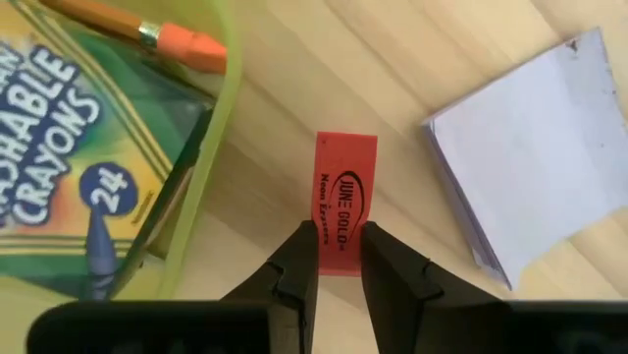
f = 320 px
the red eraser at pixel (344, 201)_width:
1.9 cm
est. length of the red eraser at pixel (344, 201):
4.5 cm
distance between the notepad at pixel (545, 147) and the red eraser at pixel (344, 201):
12.0 cm
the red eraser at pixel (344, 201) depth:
10.0 cm
